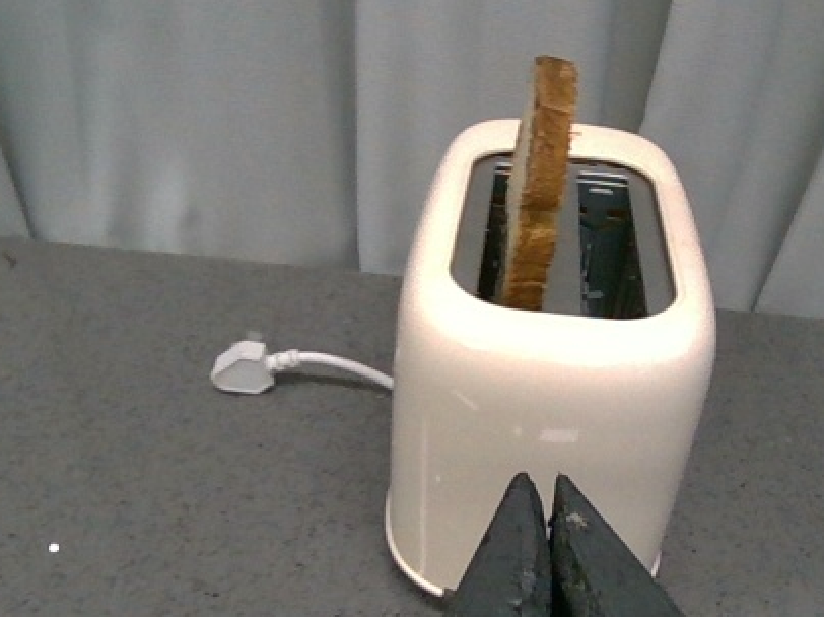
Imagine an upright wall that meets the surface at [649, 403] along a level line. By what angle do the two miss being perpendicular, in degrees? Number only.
86
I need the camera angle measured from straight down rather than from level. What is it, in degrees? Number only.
57
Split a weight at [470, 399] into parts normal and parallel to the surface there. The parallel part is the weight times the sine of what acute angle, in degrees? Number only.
88
